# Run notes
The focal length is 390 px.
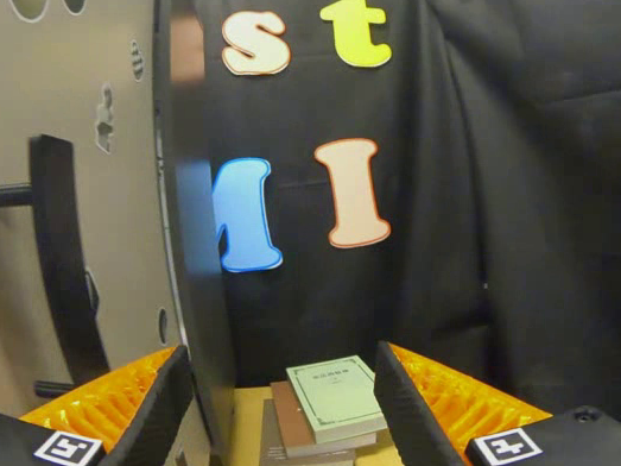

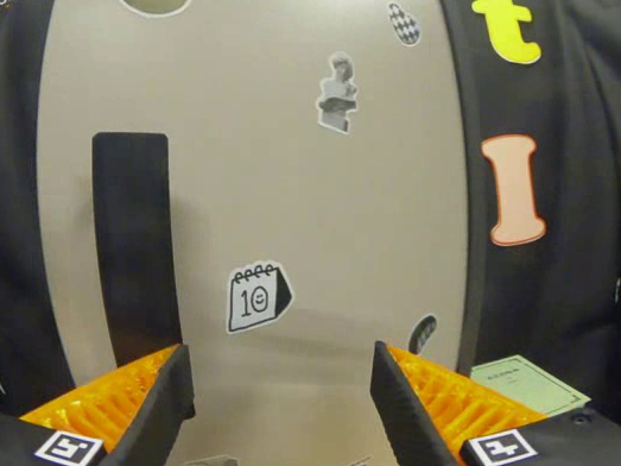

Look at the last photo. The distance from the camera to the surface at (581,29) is 78.7 centimeters.
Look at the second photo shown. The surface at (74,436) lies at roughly 6.8 centimeters from the camera.
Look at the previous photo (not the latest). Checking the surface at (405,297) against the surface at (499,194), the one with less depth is the surface at (499,194).
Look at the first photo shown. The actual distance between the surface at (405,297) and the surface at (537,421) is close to 98.7 centimeters.
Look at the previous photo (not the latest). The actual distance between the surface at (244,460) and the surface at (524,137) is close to 93.6 centimeters.
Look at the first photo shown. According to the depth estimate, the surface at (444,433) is 8.5 centimeters from the camera.
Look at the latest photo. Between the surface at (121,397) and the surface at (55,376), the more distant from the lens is the surface at (55,376).
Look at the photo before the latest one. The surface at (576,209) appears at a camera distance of 66.9 centimeters.
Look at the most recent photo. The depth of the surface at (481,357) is 89.4 centimeters.
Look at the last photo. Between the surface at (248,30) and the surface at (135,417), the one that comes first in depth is the surface at (135,417).
